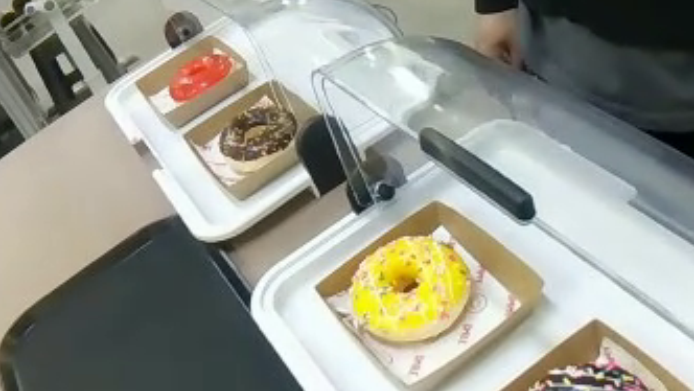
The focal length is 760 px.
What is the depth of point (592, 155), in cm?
42.7
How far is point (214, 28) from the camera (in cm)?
109.6
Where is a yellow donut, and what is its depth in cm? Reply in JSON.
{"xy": [414, 287], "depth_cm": 58.2}
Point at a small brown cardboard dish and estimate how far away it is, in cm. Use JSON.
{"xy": [492, 256], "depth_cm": 58.1}
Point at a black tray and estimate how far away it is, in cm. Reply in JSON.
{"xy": [145, 341], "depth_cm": 67.8}
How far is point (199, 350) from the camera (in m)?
0.65
